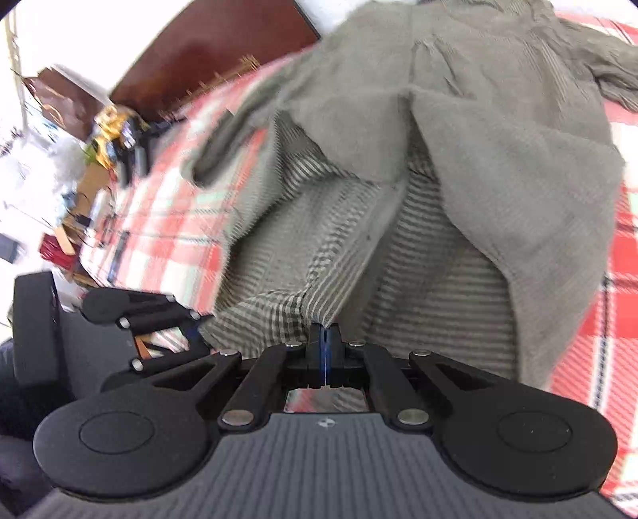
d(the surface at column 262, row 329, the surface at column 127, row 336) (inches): 3.1
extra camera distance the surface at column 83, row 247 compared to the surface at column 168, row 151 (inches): 10.9
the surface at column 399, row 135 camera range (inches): 9.5
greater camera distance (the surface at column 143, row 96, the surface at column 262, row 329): surface at column 143, row 96
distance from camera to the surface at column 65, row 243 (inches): 41.6
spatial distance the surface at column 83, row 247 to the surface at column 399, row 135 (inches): 50.4
